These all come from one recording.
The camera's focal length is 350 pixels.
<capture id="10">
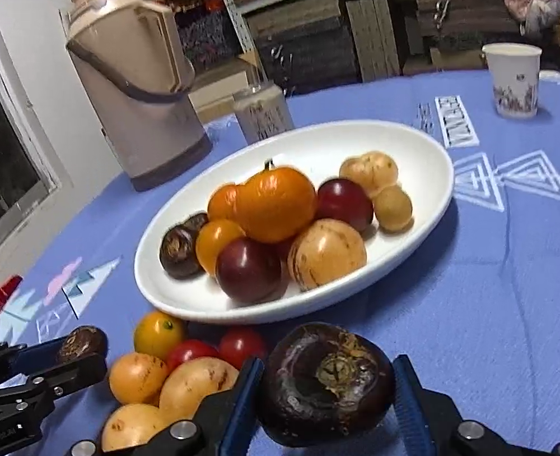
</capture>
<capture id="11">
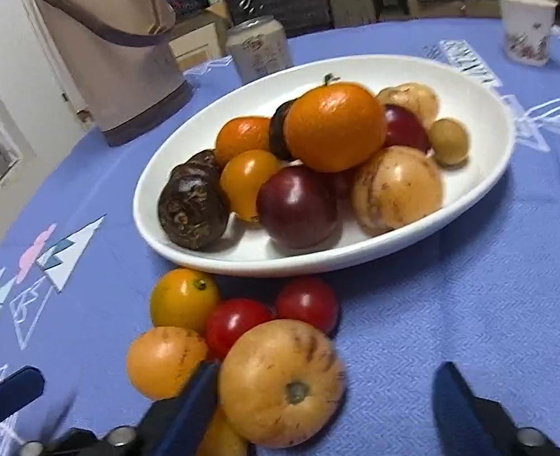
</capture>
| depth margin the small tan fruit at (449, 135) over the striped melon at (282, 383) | 2.8in |
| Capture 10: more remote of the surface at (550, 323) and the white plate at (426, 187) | The white plate at (426, 187) |
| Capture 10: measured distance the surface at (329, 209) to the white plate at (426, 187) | 3.0in |
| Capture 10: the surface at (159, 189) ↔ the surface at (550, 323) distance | 19.9in |
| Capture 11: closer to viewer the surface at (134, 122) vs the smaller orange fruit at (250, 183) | The smaller orange fruit at (250, 183) |
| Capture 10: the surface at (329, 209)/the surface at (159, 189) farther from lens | The surface at (159, 189) |
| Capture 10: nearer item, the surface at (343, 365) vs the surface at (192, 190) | The surface at (343, 365) |
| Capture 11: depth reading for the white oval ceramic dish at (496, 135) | 6.5in |
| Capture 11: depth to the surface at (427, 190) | 5.4in |
